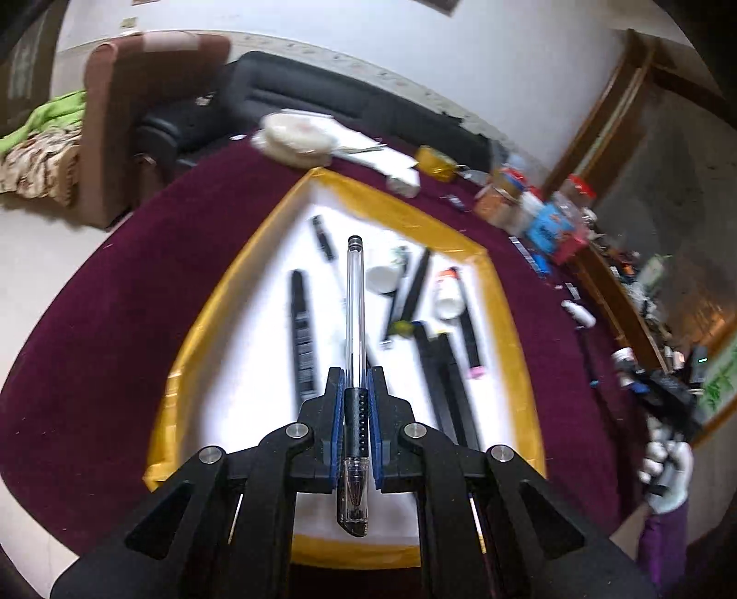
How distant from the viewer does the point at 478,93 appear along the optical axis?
1.297 meters

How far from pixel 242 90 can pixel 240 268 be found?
156.1 centimetres

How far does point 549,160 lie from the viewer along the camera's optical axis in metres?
1.519

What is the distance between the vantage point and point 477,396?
8.53 inches

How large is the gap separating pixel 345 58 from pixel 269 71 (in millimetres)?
463

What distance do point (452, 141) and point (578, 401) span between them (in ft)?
5.106

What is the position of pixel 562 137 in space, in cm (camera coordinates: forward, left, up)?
(136.1, -148.8, 118.3)

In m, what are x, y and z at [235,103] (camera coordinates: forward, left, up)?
(1.126, 0.628, 1.045)

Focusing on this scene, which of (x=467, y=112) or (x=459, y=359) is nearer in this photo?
(x=459, y=359)

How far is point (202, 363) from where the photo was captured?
0.457 feet

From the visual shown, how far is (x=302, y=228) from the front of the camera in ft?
0.880

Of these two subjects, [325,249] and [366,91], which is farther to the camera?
[366,91]

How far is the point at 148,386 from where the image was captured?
12.1 cm

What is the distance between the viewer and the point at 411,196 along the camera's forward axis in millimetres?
446

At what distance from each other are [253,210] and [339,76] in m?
1.489

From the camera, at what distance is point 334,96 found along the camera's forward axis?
1213mm

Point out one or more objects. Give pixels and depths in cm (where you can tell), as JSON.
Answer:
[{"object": "clear pen", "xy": [355, 322]}, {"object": "yellow-rimmed tray", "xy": [495, 295], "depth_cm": 27.5}]

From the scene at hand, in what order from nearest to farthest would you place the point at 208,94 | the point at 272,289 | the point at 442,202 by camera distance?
the point at 272,289, the point at 442,202, the point at 208,94
